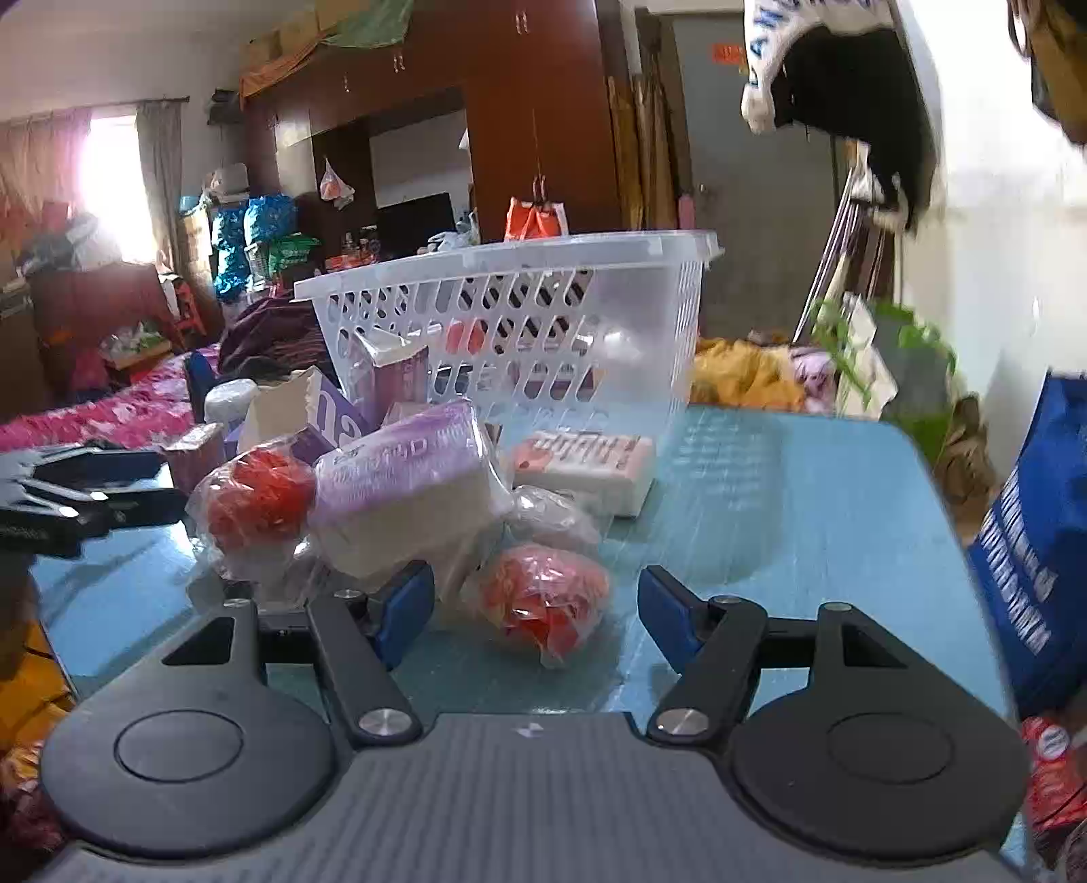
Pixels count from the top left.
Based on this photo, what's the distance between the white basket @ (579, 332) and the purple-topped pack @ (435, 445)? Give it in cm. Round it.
Roughly 13 cm.
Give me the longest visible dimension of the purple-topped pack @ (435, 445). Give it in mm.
I make the purple-topped pack @ (435, 445) about 55 mm.
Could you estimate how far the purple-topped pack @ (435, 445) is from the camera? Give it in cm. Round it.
I'd estimate 15 cm.
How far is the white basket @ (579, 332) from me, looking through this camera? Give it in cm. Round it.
Depth: 25 cm.
